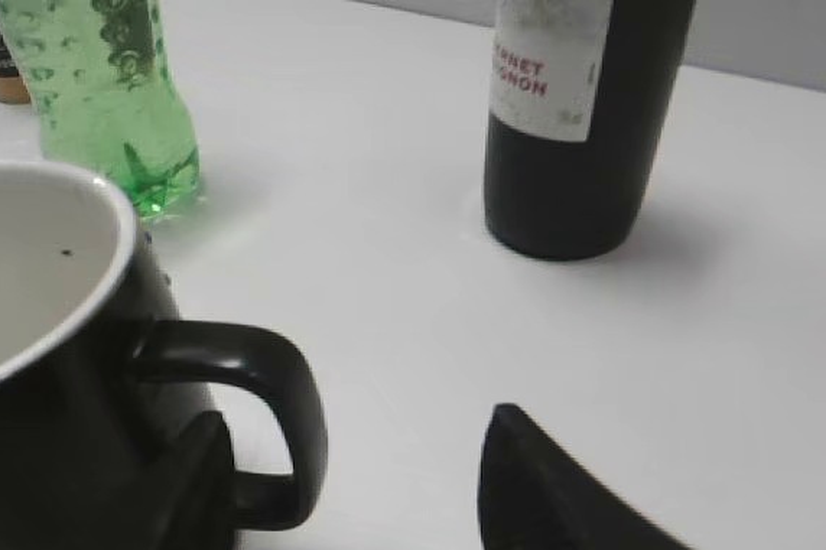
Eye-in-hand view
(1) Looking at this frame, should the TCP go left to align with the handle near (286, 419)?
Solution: yes
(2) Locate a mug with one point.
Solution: (2, 478)
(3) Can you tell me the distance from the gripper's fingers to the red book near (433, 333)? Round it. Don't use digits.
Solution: no red book visible
